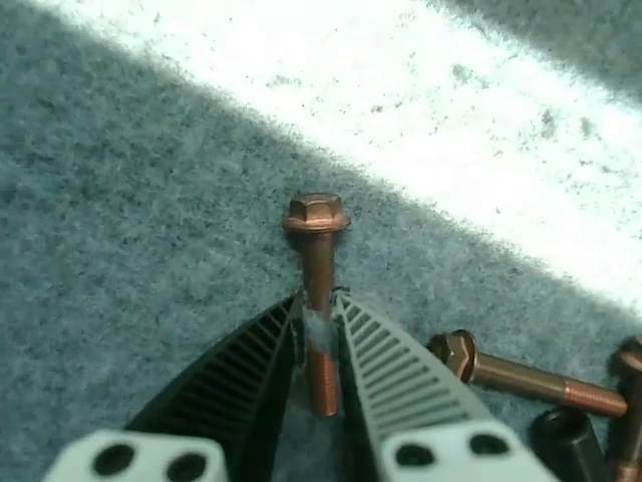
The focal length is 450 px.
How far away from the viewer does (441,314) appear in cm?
15.6

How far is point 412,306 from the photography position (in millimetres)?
154

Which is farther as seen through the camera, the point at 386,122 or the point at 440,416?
the point at 386,122

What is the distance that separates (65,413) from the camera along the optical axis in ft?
0.486

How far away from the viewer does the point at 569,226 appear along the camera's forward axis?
15.6 centimetres

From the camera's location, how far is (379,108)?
0.145 metres

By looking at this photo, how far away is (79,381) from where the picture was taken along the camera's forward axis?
14.7 cm

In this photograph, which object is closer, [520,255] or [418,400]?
[418,400]

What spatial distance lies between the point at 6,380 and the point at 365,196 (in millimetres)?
129

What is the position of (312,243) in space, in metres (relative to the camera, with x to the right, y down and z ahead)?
(-0.003, 0.001, 0.138)

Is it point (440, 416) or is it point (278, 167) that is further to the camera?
point (278, 167)

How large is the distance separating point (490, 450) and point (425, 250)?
0.282ft

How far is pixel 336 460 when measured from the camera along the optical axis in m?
0.160

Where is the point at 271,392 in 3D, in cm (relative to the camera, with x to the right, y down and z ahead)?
(-1.1, 3.2, 9.7)

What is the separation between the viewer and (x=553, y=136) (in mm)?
151

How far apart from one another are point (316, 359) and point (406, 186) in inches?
2.51

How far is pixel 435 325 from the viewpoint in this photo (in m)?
0.156

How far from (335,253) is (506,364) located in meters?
0.068

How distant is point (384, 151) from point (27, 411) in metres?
0.143

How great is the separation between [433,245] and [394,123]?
0.139ft

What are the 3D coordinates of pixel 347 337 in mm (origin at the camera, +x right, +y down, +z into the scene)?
(6, 23, 108)
